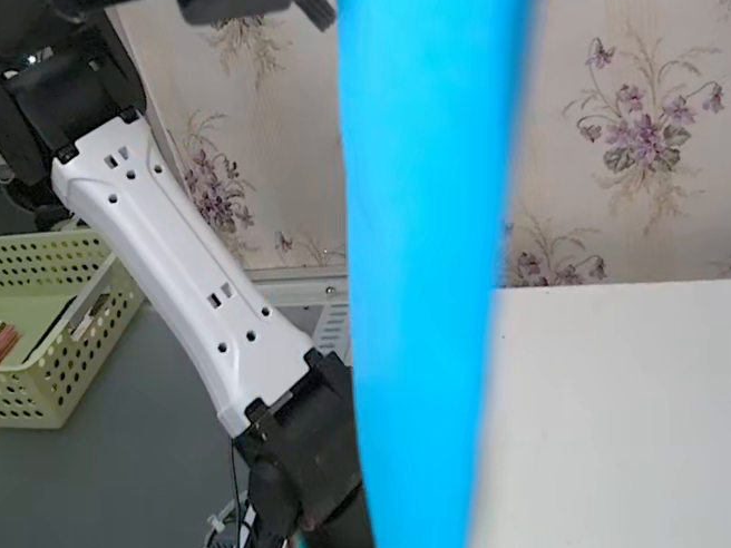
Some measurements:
**What depth would a depth sensor at the camera report for the spot at (152, 501)? In cm, please. Round it.**
Roughly 61 cm

**What depth would a depth sensor at the camera report for the spot at (587, 191)? In cm, please. Round it.**
Roughly 71 cm

**What depth would a depth sensor at the camera report for the spot at (729, 238)? In cm, please. Round it.**
Roughly 71 cm

**What depth would a depth sensor at the camera report for the spot at (21, 65)? In cm, please. Round it.**
Roughly 42 cm

